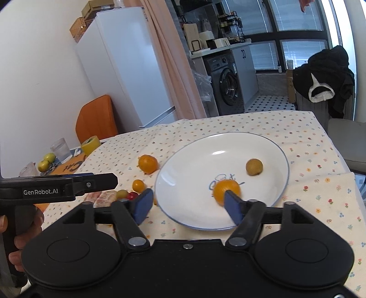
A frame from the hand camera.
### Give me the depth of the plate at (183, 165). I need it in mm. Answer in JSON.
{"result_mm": 315}

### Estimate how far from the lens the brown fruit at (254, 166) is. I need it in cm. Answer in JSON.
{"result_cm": 25.3}

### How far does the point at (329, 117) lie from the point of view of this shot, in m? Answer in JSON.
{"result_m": 0.821}

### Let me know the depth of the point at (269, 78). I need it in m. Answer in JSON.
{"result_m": 2.285}

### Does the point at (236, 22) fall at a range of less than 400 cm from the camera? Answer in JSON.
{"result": true}

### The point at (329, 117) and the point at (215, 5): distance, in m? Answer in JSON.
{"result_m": 2.531}

